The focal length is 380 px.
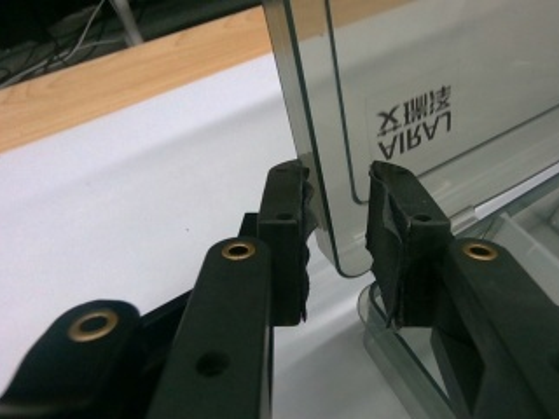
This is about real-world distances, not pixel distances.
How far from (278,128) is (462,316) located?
0.150 meters

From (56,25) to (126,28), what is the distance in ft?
1.603

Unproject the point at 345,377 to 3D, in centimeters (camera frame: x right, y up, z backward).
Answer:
(2.2, -5.5, -12.3)

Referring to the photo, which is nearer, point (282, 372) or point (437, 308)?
point (437, 308)

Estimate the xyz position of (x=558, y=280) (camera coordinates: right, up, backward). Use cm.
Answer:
(7.2, -1.8, -9.1)

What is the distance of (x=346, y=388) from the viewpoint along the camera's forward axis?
121mm

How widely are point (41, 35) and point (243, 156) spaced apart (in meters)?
1.842

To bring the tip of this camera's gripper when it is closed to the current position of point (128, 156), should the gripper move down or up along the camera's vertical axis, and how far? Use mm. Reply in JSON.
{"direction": "up", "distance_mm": 22}

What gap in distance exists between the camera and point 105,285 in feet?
0.504

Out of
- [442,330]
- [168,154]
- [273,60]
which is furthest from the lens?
[273,60]

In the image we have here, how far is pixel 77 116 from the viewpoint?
25.0 cm

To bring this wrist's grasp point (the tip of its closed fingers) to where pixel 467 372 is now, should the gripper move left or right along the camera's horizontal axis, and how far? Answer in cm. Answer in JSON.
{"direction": "right", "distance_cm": 2.0}

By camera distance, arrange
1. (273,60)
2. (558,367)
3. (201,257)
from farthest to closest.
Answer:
1. (273,60)
2. (201,257)
3. (558,367)

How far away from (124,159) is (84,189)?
2.3cm

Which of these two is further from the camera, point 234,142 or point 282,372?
point 234,142

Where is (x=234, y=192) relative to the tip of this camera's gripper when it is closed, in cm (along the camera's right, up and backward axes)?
(-3.4, 0.3, -6.8)

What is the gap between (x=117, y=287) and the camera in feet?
0.501

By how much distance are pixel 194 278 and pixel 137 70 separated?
18.8cm

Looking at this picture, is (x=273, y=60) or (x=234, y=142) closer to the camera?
(x=234, y=142)

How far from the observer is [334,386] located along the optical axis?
0.122 meters

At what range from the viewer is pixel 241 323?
0.057 metres

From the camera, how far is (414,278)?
0.254ft

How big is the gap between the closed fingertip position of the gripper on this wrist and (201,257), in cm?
7.1

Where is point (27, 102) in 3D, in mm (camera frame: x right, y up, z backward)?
(-166, 71, -264)

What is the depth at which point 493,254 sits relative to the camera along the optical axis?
69 millimetres

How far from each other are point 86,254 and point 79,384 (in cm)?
12.5

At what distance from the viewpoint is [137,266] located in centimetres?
15.7
